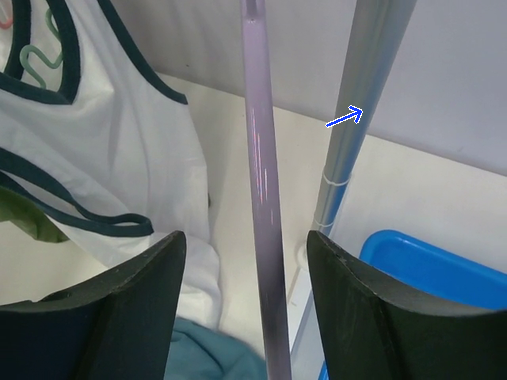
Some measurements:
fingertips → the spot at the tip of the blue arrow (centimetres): 8.3
